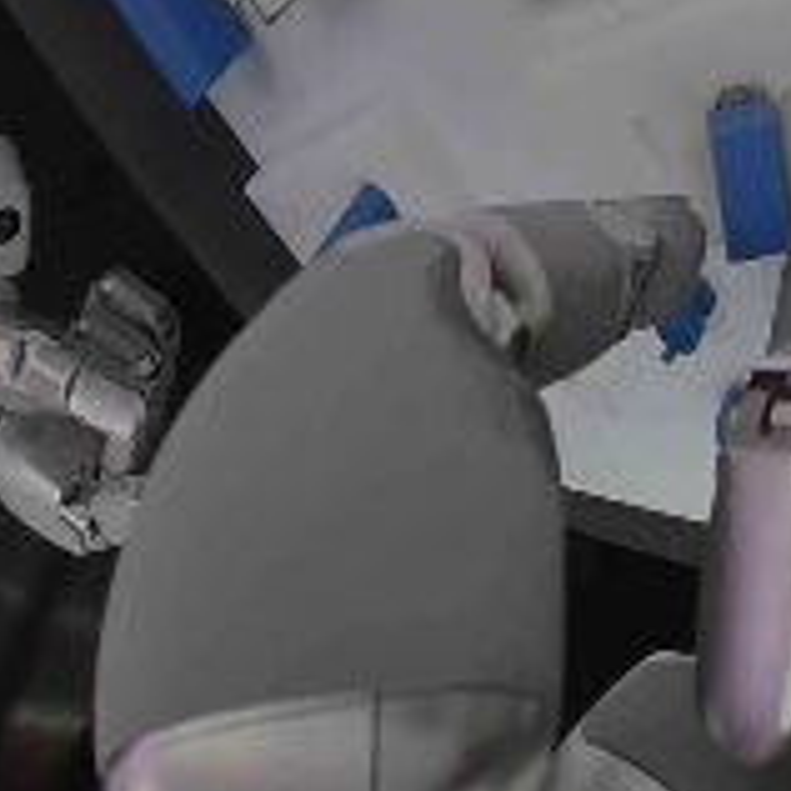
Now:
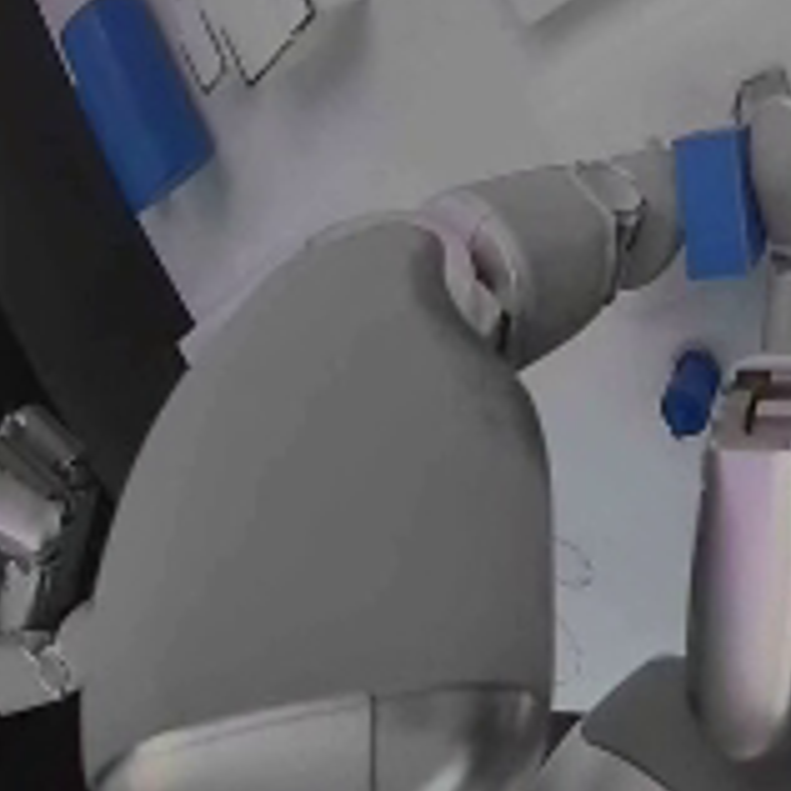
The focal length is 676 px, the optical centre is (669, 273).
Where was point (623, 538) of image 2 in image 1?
[641, 390]
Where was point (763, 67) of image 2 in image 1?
[747, 83]
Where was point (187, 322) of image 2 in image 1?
[253, 166]
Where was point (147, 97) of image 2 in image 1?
[181, 14]
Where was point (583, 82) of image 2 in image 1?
[573, 56]
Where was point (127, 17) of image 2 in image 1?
out of view
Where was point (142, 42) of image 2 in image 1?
out of view
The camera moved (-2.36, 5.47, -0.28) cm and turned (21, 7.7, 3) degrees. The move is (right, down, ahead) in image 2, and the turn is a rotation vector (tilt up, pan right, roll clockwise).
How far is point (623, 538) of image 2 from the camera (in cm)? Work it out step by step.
In image 1: (641, 390)
Lens distortion: too large to triangulate
Estimated depth ≈ 23.2 cm
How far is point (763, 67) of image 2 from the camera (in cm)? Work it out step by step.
In image 1: (747, 83)
Lens distortion: too large to triangulate
Estimated depth ≈ 14.1 cm
